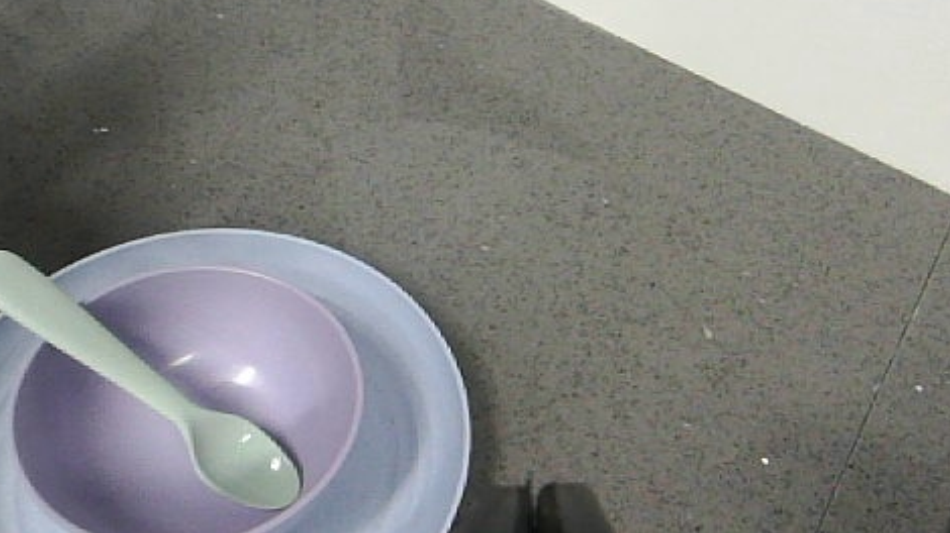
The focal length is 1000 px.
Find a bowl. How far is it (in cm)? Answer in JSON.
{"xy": [245, 342], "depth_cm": 46.9}
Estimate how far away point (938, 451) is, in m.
0.502
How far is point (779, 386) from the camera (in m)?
0.513
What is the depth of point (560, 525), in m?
0.104
